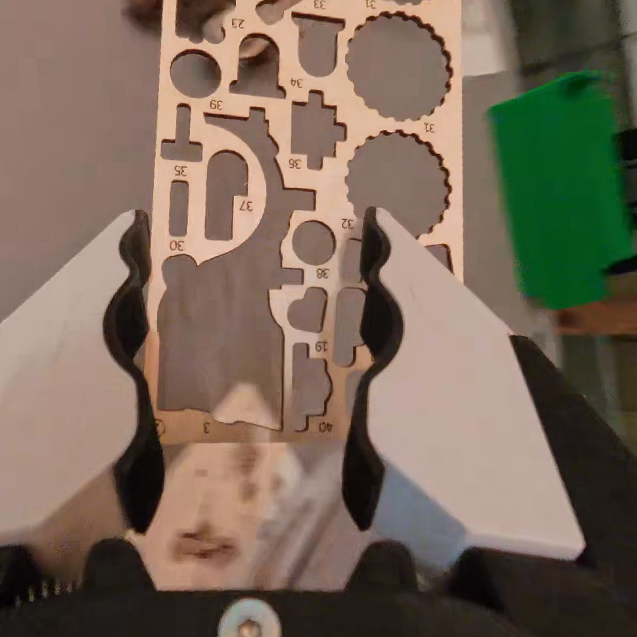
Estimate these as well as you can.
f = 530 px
> Is the point at (369,239) set back farther from the camera than the point at (373,147)? Write 1 for yes and 0 for no.
0
> How far into the scene is the point at (489,12), counting from the camera?
0.756 meters
> what is distance of the point at (394,10) to the camera
0.152 meters
> Report the point-to-point distance between the point at (489,12) and the point at (427,583).
0.862 meters
> From the camera, how far is the point at (427,583)?
0.073 meters
> What's the as-the-crow-flies distance from the point at (369,239) to the point at (495,500)?
0.070 meters
> What is the distance between the camera and the point at (282,482)?
0.356 meters
